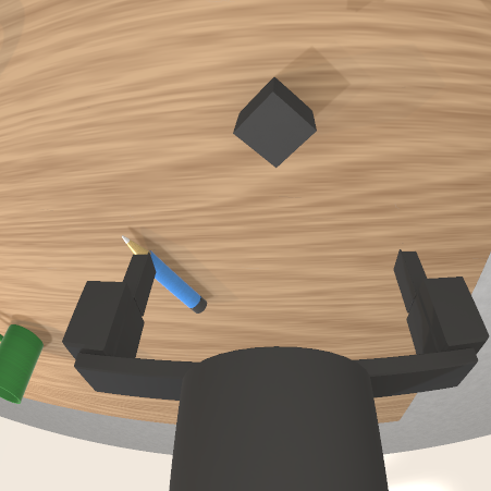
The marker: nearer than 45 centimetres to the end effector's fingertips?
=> yes
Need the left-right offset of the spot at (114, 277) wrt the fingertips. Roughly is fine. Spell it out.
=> seventeen centimetres to the left
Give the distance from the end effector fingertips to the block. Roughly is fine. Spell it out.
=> eleven centimetres
